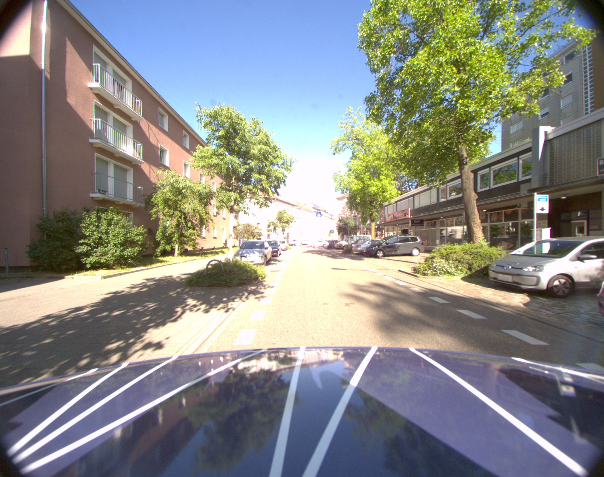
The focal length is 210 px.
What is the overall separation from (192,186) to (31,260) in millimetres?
6747

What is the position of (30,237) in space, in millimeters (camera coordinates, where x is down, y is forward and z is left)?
(-124, 8396, 10803)

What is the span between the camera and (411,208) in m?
26.8

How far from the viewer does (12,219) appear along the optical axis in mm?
8316

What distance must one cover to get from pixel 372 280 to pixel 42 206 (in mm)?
13776

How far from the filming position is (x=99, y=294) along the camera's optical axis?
637cm

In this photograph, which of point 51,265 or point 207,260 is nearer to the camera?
point 51,265

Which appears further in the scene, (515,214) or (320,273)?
(515,214)

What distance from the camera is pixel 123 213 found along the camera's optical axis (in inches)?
476

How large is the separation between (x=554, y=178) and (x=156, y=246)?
24.9 metres

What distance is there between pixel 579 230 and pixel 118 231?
2404 cm

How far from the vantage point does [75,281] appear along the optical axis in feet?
25.5

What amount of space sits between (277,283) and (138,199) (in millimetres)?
12427

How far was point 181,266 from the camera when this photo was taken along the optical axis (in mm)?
12299

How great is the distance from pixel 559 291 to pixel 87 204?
18.2 m

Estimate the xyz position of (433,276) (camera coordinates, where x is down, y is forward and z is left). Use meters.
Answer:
(1.41, 8.48, -5.21)

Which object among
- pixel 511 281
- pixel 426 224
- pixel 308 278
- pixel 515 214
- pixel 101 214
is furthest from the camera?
pixel 426 224

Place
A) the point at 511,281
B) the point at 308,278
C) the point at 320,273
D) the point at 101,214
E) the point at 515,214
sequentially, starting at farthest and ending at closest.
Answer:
the point at 515,214 > the point at 101,214 > the point at 320,273 > the point at 308,278 > the point at 511,281

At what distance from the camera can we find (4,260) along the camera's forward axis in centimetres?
786

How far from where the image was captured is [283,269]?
11.8 metres

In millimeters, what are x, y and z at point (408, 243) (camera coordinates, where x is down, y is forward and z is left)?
(241, 16933, -8421)

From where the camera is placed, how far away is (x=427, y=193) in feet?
76.7

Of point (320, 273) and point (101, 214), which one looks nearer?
point (320, 273)
